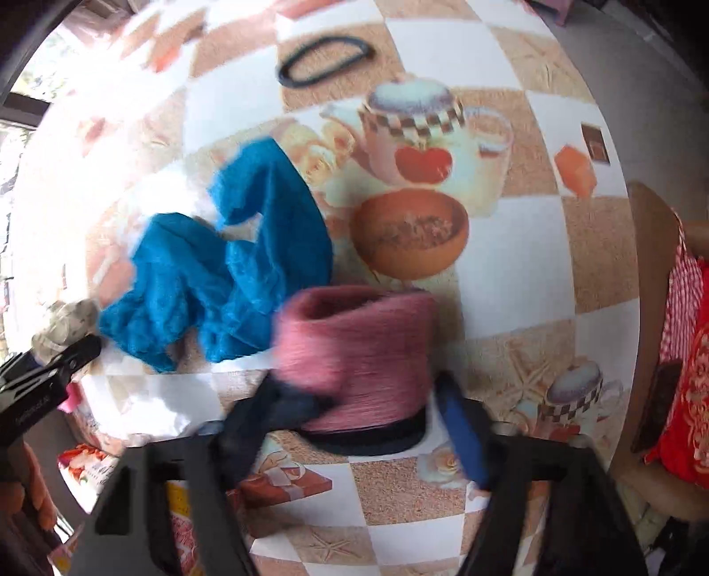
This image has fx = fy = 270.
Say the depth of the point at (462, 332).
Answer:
11.8 cm or so.
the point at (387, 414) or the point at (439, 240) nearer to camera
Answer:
The point at (387, 414), I think.
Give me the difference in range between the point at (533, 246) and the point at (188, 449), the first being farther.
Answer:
The point at (533, 246) is farther by 4.8 cm.
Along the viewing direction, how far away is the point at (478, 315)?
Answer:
Maybe 11.6 cm.
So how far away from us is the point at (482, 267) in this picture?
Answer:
11.4 cm from the camera.
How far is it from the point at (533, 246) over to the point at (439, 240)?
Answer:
They're about 4.8 cm apart.
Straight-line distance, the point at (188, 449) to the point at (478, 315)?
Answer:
I'd say 12.5 cm.
